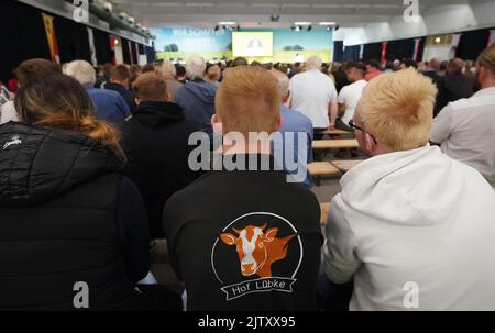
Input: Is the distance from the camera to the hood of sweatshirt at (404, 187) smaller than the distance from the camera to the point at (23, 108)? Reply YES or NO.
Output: YES.
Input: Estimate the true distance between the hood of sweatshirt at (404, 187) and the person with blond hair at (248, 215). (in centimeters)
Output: 46.1 centimeters.
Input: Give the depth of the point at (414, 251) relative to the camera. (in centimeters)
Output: 107.9 centimeters.
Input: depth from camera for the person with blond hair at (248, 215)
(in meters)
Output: 1.063 meters.
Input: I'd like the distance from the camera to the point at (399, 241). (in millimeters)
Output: 1093 millimeters.
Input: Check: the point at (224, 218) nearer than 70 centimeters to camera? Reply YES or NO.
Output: NO.
